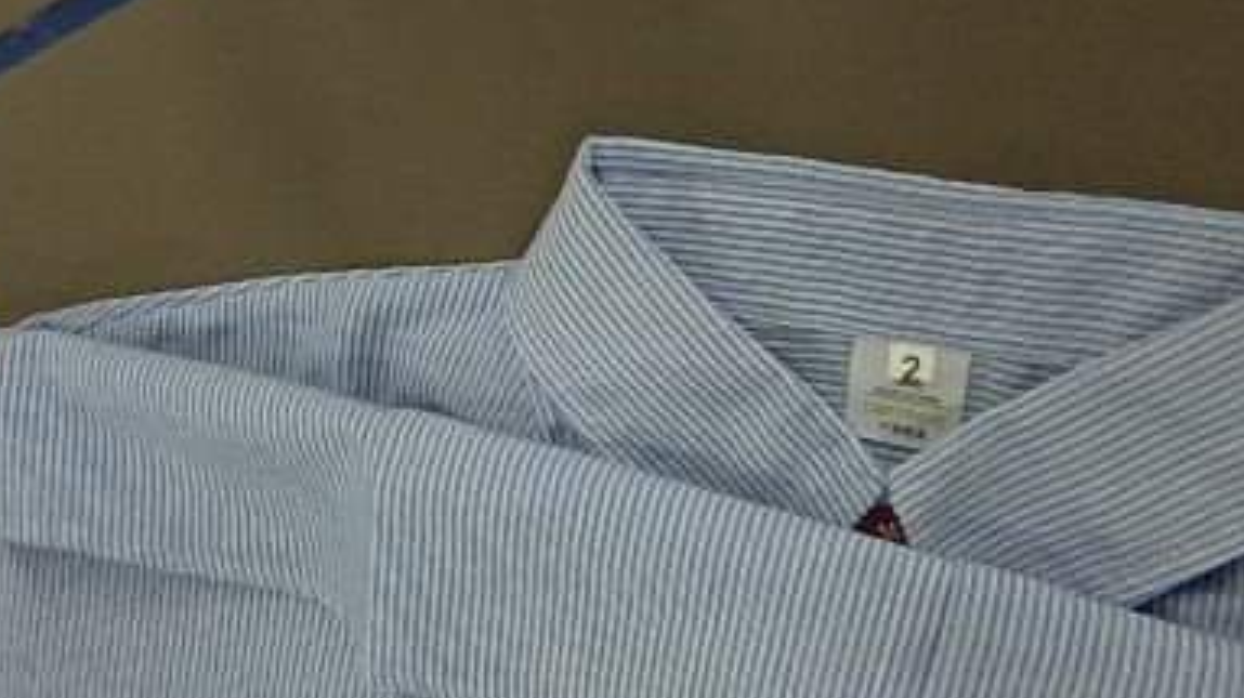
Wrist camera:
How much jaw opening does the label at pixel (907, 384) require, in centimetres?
2.5 centimetres.

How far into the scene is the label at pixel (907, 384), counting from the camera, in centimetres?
33.3 centimetres.

